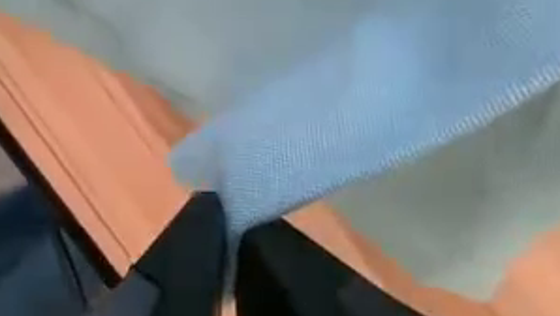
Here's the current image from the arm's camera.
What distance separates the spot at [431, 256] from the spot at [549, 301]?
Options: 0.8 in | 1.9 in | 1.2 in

1.2 in

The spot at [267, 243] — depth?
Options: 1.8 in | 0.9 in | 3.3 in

3.3 in

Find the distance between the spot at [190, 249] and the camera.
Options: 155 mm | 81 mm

81 mm

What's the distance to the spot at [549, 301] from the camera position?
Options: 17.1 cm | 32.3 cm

17.1 cm

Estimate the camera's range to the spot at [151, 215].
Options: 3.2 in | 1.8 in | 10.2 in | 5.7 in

10.2 in

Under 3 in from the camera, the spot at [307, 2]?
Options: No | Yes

No

